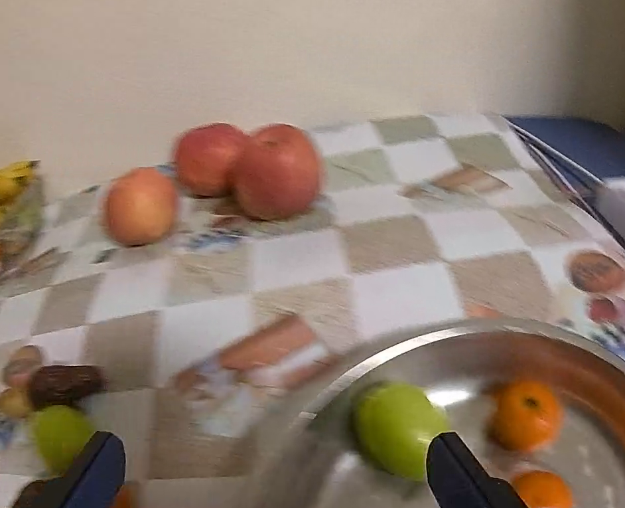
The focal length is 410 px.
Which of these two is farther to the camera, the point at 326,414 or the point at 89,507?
the point at 326,414

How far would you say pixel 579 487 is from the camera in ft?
0.488

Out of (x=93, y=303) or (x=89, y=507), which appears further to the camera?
(x=93, y=303)

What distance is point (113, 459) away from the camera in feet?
0.297

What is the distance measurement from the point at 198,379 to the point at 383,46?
381 millimetres

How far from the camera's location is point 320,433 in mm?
177

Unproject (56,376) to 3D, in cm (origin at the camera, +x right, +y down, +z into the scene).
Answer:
(-16.3, 7.3, 21.4)

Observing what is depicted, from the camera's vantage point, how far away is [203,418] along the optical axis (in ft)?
0.691

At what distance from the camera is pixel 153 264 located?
1.033 feet

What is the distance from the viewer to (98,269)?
0.327 m

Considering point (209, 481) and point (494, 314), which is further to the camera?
point (494, 314)

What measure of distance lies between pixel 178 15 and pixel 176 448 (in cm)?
40.1

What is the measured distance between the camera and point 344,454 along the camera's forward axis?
182 millimetres

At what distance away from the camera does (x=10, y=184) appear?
34.5cm

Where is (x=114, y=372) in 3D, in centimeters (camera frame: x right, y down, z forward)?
(-13.2, 7.6, 24.0)

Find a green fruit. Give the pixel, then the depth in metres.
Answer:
[398,430], 0.161 metres

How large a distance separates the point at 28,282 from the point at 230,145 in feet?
0.802

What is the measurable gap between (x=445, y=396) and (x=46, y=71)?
0.499 metres
